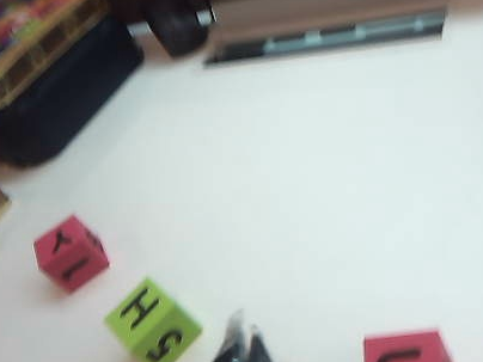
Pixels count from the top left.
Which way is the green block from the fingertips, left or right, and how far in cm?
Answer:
Left: 11.1 cm
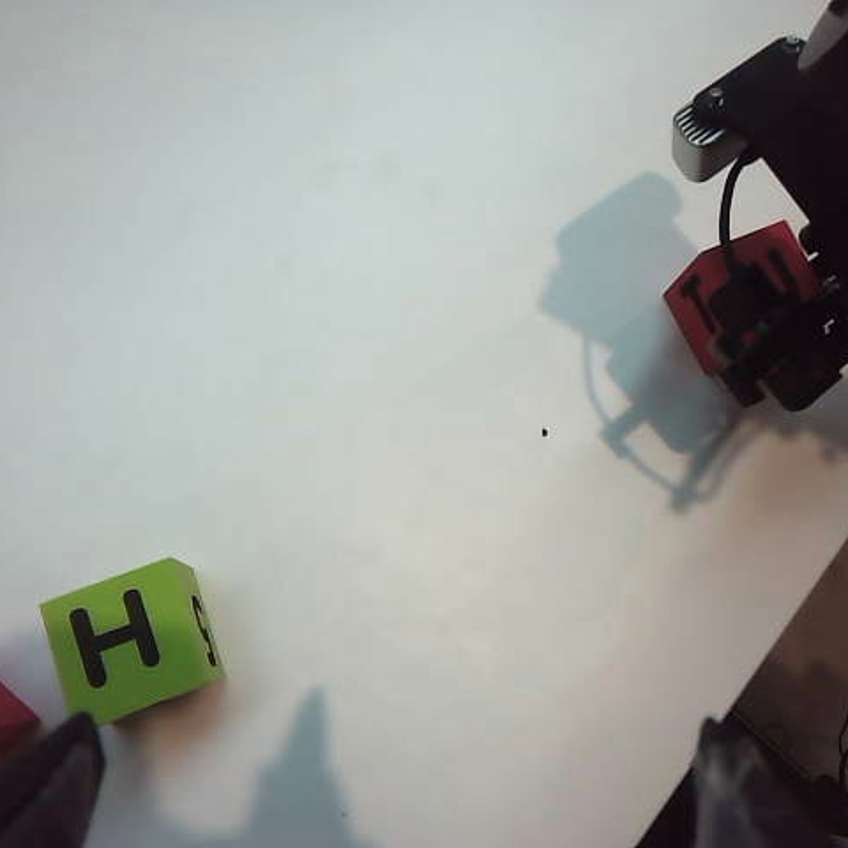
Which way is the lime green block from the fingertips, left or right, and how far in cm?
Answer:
Left: 12.4 cm
